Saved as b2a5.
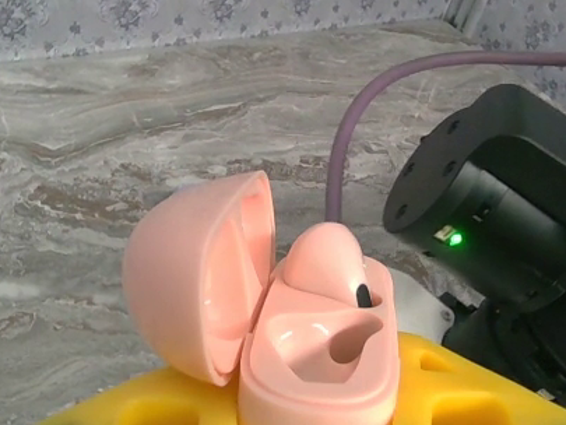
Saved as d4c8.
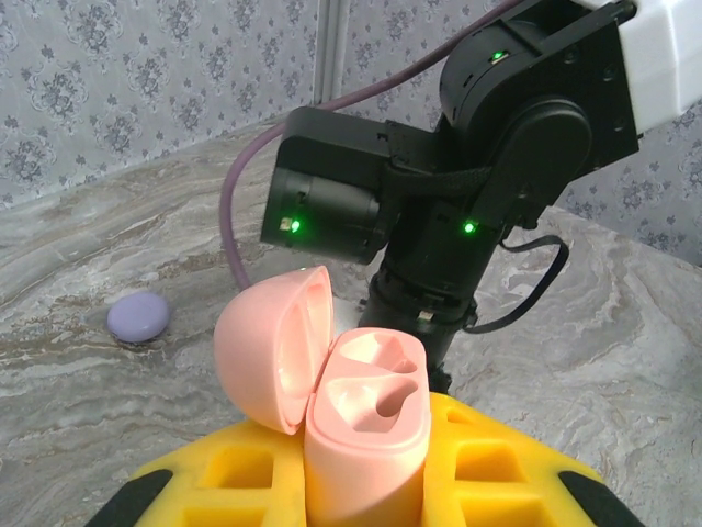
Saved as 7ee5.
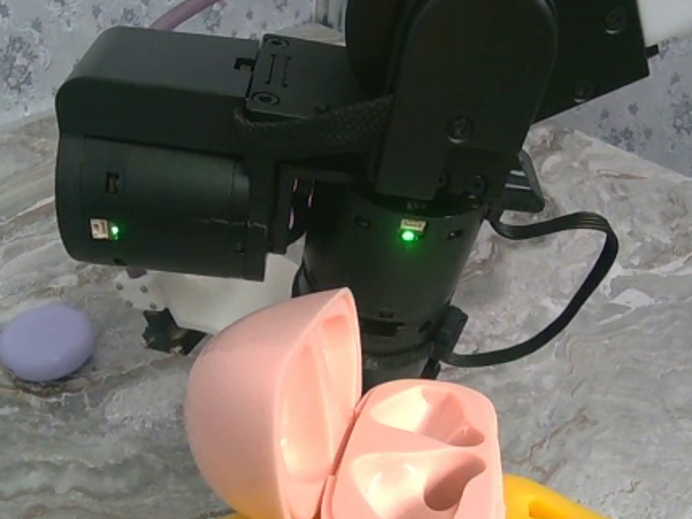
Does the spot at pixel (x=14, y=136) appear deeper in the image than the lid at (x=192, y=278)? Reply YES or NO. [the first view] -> YES.
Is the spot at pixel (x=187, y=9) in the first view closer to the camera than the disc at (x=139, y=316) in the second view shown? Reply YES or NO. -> NO.
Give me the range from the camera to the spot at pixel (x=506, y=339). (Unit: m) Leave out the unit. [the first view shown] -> 0.210
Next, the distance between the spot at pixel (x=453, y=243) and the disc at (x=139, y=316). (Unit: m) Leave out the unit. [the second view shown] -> 0.287
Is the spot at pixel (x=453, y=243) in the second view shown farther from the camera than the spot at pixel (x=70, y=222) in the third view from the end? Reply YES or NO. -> NO.
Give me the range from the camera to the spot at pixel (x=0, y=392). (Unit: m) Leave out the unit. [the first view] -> 0.317
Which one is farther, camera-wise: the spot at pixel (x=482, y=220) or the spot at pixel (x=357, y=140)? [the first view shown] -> spot at pixel (x=357, y=140)
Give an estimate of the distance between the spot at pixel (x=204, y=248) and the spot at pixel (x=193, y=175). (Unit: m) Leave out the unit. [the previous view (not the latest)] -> 0.159
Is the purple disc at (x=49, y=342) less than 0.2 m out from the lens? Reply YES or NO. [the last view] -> NO.
